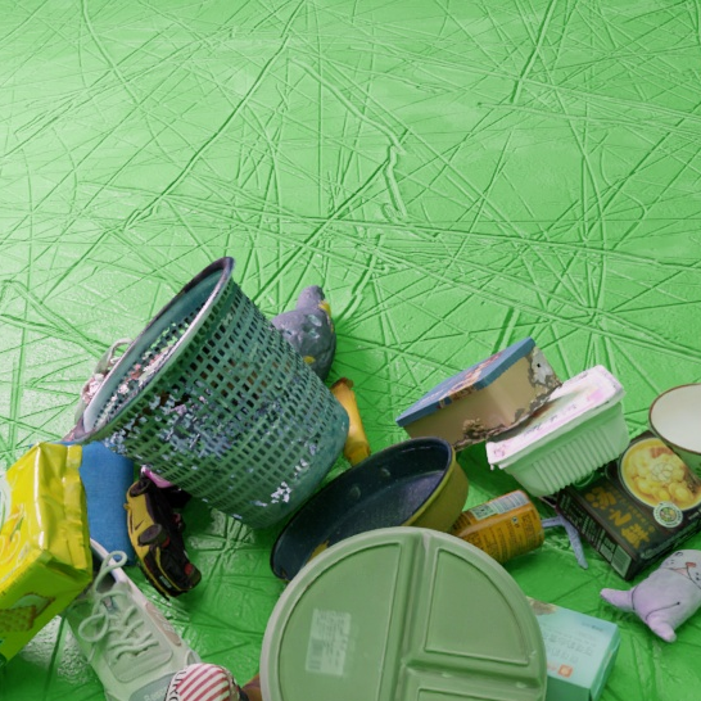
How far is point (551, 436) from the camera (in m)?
1.08
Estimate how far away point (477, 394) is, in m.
1.15
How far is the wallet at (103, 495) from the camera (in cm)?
115.6
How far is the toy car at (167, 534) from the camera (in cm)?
110.8
